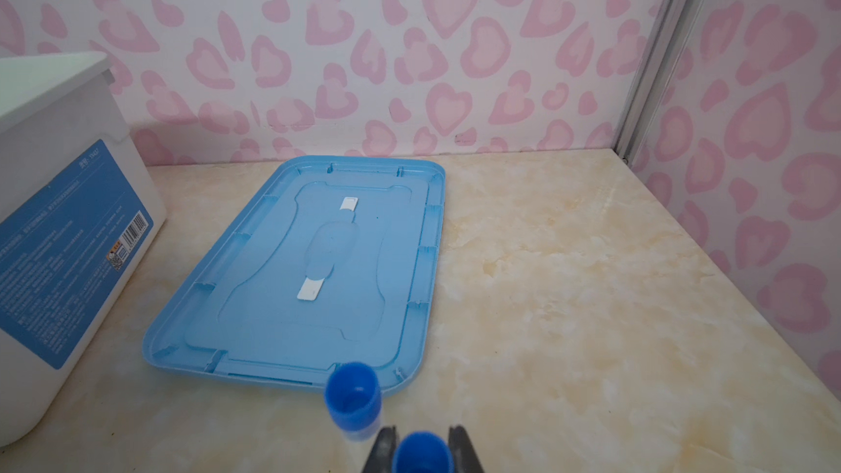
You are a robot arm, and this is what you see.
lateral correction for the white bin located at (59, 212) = left
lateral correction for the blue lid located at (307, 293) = left
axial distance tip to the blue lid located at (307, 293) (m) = 0.215
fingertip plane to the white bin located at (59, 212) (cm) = 20.1
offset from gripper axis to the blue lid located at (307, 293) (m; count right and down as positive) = [-0.108, 0.087]
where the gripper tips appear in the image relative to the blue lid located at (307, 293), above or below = below
